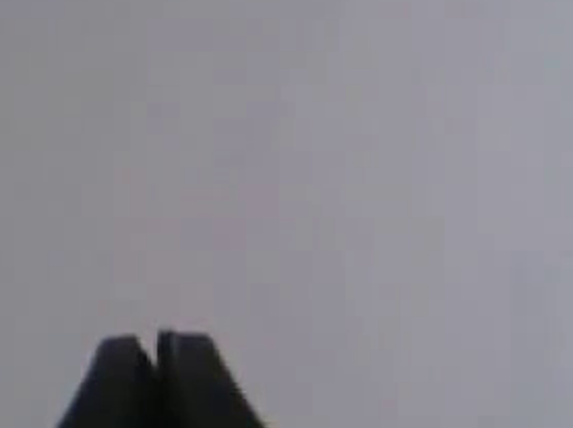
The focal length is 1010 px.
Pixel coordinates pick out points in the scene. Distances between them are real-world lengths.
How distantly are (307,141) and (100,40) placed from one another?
0.268 ft

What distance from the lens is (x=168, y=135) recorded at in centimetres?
35.7

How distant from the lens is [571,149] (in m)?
0.38

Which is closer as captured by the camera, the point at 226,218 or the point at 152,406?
the point at 152,406

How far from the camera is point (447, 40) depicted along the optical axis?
1.199ft

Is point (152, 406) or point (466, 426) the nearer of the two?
point (152, 406)

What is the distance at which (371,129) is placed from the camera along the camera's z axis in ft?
1.21

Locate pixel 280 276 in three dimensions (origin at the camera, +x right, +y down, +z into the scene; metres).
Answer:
(-0.002, 0.022, 0.371)

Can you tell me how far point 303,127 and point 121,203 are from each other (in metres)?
0.07

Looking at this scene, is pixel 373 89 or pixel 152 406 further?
pixel 373 89

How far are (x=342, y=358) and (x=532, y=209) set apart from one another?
0.282 feet

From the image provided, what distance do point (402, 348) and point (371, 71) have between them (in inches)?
3.96

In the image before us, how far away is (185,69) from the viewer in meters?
0.35

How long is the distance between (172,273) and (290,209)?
0.05 meters

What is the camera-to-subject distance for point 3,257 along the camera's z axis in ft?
1.17

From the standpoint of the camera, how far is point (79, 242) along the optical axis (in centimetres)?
35.9

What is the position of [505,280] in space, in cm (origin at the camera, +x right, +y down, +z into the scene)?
(7.7, 2.3, 38.3)

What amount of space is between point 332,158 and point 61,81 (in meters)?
0.10

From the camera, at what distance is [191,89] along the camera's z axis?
0.35 meters

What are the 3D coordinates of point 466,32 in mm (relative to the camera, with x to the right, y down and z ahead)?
(62, -64, 366)

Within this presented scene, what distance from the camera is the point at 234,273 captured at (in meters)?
0.37
